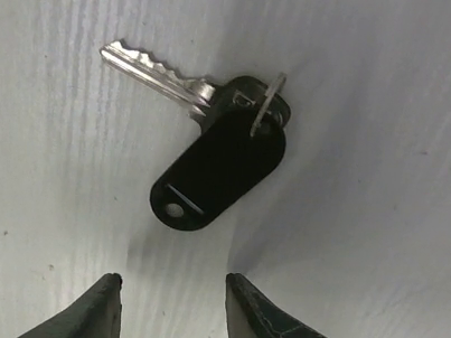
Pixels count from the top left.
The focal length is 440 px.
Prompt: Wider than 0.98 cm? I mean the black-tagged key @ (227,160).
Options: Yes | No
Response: Yes

